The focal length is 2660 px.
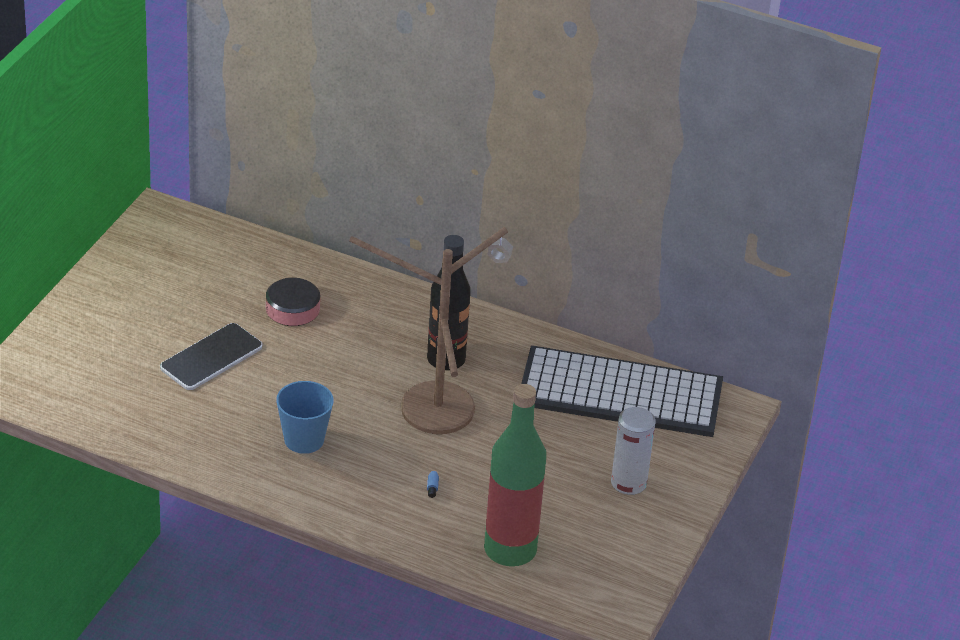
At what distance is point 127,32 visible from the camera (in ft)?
13.59

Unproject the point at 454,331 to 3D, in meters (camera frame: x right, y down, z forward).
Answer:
(-0.039, 0.017, 4.039)

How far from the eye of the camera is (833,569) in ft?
16.27

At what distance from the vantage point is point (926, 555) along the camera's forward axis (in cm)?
500.2

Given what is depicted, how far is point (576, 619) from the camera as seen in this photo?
370.8cm

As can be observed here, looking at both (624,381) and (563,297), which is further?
(563,297)

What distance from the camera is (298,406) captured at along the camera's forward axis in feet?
12.96

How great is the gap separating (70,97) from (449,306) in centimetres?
65.6

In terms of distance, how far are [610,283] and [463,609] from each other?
80.8 cm

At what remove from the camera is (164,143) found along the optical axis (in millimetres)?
5836

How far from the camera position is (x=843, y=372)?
5.39 meters

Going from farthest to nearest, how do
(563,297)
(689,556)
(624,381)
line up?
1. (563,297)
2. (624,381)
3. (689,556)

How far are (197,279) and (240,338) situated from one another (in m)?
0.17

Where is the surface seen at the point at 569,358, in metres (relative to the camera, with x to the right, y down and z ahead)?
(0.138, 0.059, 4.102)

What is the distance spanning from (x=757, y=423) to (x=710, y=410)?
7.5cm

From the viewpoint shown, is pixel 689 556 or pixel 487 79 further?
pixel 487 79

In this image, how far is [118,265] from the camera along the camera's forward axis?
423.4 cm
